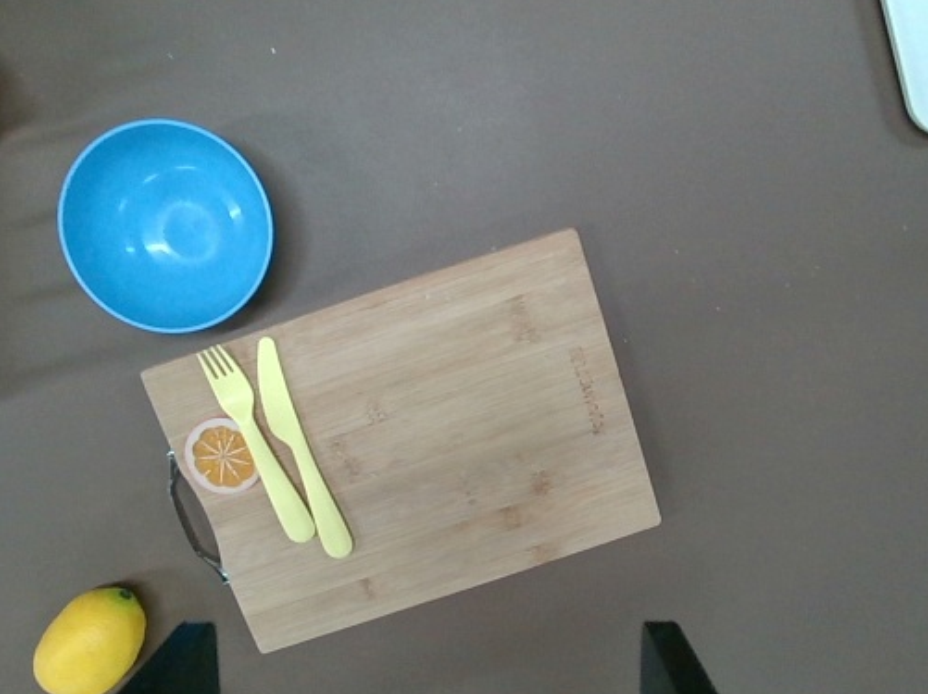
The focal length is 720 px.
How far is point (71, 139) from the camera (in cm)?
49.5
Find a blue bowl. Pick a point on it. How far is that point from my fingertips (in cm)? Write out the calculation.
Where the fingertips would meet: at (431, 638), depth ≈ 16.4 cm
Blue bowl: at (163, 210), depth ≈ 49.1 cm
Ahead = object depth − fingertip depth = 49.1 − 16.4 = 32.7 cm
Right of the fingertips ≈ -20.4 cm
Down from the fingertips ≈ -17.0 cm
Distance = √(ahead² + right² + down²) = √(32.7² + (-20.4)² + (-17.0)²) = 42.1 cm
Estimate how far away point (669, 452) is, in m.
0.558
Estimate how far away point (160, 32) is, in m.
0.486
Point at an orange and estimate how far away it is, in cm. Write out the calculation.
Location: (217, 452)
Opposite edges: (201, 424), (235, 492)
Size in pixels = √((235 − 201)² + (492 − 424)²) = 76 px
True size ≈ 5.6 cm
Depth = focal length × true size / size in pixels = 720 × 5.6 / 76 = 53.1 cm
